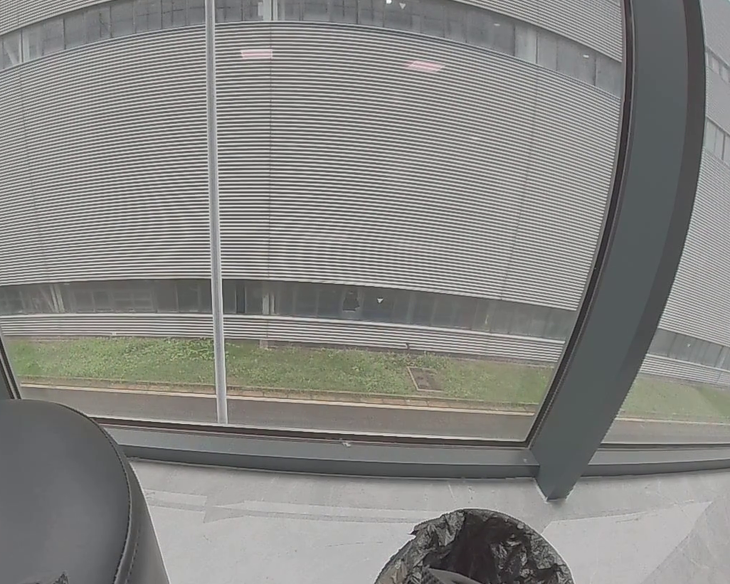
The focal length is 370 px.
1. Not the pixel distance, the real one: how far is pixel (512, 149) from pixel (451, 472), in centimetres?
Roughly 71.7 cm.
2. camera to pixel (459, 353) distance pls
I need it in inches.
It's about 33.8 in away.
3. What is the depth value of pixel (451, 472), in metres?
I'd estimate 0.852 m.
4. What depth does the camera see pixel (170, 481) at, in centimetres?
Depth: 66.1 cm.
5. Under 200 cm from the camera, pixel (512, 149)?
Yes
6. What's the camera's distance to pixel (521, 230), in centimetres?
About 79.9 cm from the camera.
